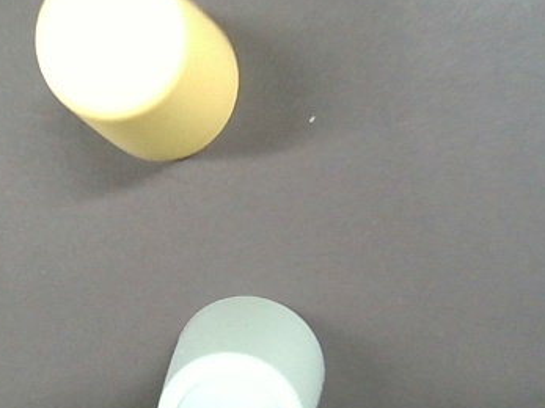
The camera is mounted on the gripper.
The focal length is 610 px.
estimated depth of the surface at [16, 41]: 11.9 in
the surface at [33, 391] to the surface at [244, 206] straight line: 5.8 in
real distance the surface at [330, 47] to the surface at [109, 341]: 7.2 in
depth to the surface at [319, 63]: 11.8 in
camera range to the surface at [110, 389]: 11.9 in
